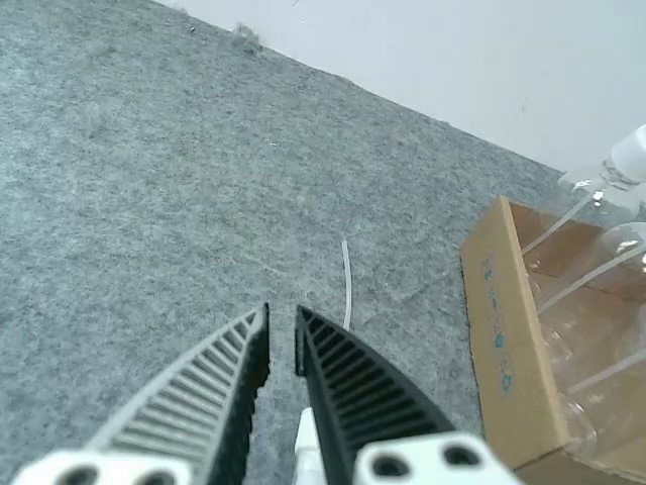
Q1. How far away does point (29, 449) sit from the point where this was shot, in cm? Leave out the unit.
A1. 18.5

Q2. How far away does point (380, 424) sit from the point where this was shot, in cm? Leave out the unit.
A2. 8.0

Q3. How far away does point (639, 87) sit from the point where this was shot, in cm? Leave out the unit.
A3. 40.7

Q4. How far away does point (84, 66) sit from the point where this was shot, in cm? Leave out the unit.
A4. 34.7

Q5. How far away does point (195, 226) sit from the point where this was shot, in cm? Leave out the unit.
A5. 28.0

